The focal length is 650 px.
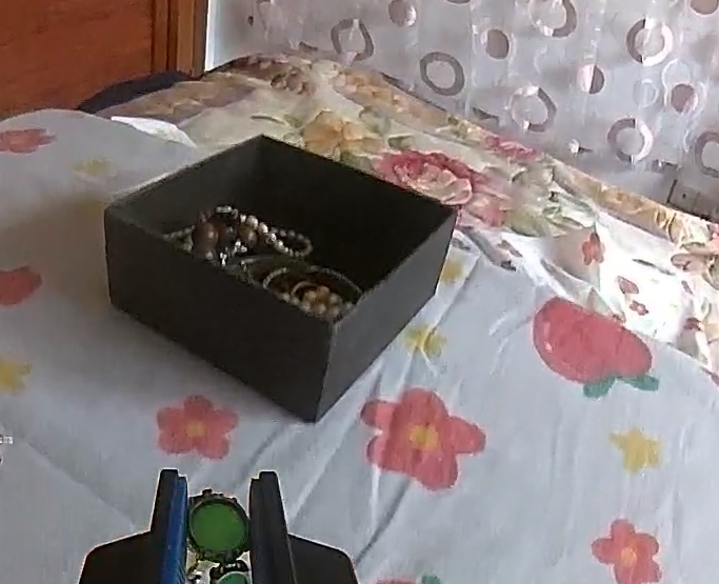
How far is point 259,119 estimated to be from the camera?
1.167 meters

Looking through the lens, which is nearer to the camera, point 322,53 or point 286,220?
point 286,220

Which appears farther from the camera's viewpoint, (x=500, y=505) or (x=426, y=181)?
(x=426, y=181)

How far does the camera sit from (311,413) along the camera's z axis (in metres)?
0.268

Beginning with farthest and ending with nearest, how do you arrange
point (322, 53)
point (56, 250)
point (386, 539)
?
1. point (322, 53)
2. point (56, 250)
3. point (386, 539)

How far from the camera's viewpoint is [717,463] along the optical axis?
0.977 feet

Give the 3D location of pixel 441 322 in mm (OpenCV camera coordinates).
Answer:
(44, 16, 347)

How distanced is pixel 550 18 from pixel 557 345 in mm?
1792

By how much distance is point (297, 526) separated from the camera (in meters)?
0.229

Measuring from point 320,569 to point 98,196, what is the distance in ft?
1.191

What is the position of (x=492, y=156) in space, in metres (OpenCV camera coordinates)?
(0.282, -0.280, 1.315)

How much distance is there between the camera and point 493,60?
6.490 ft

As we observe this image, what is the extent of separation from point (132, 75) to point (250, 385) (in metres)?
1.201

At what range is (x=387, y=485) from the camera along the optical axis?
25.3 cm

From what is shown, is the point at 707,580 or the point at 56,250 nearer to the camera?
the point at 707,580

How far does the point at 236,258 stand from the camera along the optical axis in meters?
0.322

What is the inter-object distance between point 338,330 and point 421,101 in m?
1.274

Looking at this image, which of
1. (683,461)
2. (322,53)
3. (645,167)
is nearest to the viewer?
(683,461)

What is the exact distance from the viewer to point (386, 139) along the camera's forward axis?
125.0 centimetres

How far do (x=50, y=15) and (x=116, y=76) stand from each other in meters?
0.242

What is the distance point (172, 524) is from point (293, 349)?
0.162 meters

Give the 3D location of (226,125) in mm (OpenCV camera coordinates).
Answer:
(-227, -297, 1109)

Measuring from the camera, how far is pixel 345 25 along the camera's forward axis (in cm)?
210.7
